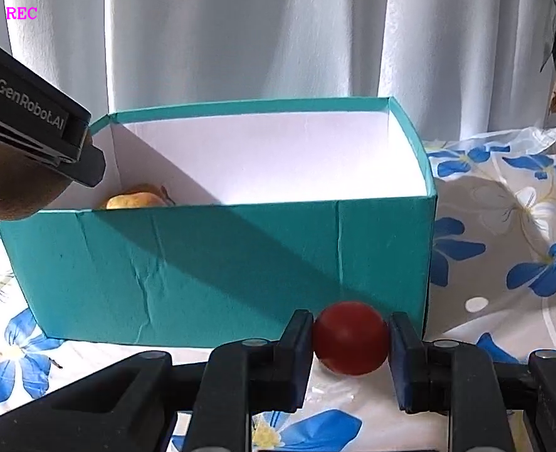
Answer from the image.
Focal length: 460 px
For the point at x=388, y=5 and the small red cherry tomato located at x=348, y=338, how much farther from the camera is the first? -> My estimate is 38 centimetres.
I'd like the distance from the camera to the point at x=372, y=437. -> 23 centimetres.
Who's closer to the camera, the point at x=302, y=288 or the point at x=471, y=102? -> The point at x=302, y=288 is the nearer one.
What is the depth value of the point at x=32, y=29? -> About 49 centimetres.
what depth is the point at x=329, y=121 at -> It's roughly 43 centimetres from the lens.
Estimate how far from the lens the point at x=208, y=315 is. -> I'd estimate 29 centimetres.
